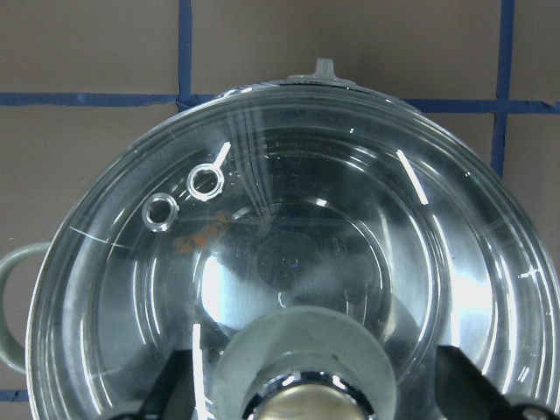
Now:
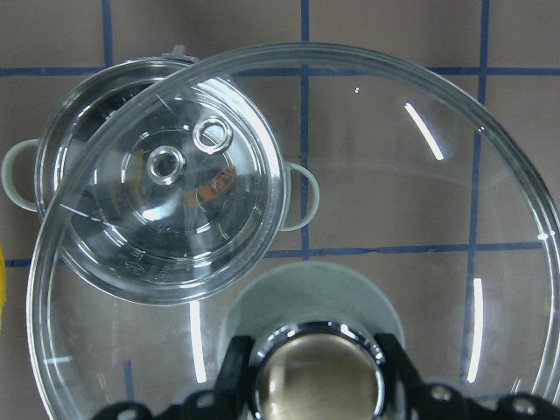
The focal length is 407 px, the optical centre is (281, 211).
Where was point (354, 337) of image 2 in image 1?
moved
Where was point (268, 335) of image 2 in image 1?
moved
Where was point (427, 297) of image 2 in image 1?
out of view
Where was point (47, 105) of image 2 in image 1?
[86, 153]
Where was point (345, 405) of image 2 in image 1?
out of view
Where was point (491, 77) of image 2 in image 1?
out of view
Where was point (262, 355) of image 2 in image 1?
moved
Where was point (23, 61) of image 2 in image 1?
[51, 84]
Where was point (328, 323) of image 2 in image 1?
moved
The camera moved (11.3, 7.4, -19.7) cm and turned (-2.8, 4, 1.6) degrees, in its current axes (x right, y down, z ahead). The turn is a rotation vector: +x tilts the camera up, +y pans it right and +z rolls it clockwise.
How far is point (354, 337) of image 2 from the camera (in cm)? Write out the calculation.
Match in image 1: it moved, so can't triangulate
Depth ≈ 12.8 cm
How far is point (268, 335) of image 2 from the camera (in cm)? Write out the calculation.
Match in image 1: it moved, so can't triangulate
Depth ≈ 13.1 cm
